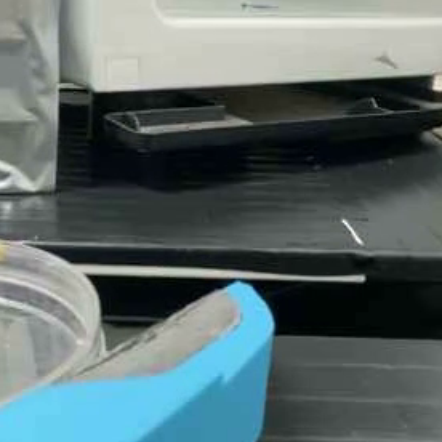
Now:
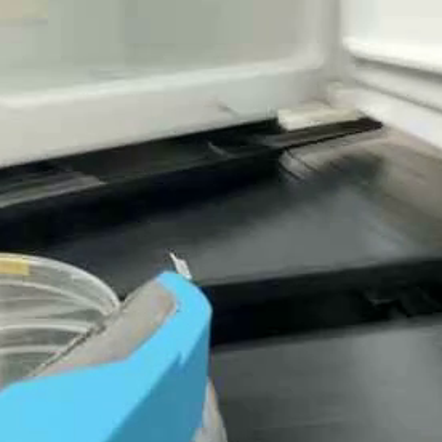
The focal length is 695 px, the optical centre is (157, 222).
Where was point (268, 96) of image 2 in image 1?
[433, 54]
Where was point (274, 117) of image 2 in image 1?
[432, 76]
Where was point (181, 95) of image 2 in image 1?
[345, 38]
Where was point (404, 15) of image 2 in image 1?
out of view
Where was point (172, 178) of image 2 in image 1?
[328, 130]
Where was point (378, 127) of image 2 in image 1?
out of view
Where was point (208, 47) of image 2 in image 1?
out of view
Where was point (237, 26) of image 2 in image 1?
out of view
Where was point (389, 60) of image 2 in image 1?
out of view
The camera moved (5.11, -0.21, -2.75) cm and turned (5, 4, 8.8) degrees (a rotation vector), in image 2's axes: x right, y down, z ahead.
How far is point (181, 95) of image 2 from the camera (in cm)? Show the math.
In image 1: (345, 38)
Lens distortion: small
Corrected for the turn = (345, 38) rotated by (-5, -4, -8.8) degrees = (266, 82)
Disparity in x = 266 - 181 = 85 px
Pixels from centre = 266 - 157 = 109 px
Depth = (focal length * move right - pixels from centre * move ahead) / disparity = (695 * 5.11 - 109 * (-2.75)) / 85 = (3551.45 - (-299.75)) / 85 = 3851.2 / 85 = 45.3 cm
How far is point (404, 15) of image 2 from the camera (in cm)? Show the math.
In image 1: out of view, so can't triangulate
Estimated depth ≈ 39.6 cm
